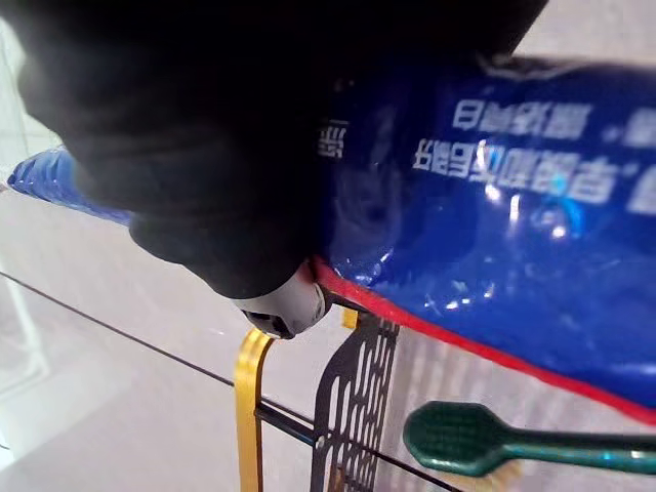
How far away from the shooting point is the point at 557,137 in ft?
0.139

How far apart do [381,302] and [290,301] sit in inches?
0.95

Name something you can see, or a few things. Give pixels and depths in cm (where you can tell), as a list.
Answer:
- toothbrush (456,438)
- blue toothpaste tube (492,195): 5.0 cm

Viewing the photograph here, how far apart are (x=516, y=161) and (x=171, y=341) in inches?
17.97

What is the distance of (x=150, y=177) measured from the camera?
0.053 m

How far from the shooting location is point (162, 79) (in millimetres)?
43

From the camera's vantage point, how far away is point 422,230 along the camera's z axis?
6.0 cm

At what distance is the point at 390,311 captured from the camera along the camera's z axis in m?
0.072

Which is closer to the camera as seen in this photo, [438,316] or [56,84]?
[56,84]

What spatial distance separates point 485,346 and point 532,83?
0.150ft

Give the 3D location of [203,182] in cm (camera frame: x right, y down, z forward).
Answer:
(-2.0, -1.3, 5.4)

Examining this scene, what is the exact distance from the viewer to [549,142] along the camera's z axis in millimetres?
43

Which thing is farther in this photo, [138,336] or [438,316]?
[138,336]

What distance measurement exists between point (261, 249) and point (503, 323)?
50mm

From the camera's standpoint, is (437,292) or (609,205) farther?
(437,292)

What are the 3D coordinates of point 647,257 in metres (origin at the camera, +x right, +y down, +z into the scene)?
(0.042, 0.000, 0.039)

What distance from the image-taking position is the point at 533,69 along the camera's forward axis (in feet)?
0.142

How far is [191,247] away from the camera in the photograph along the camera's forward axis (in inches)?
2.56
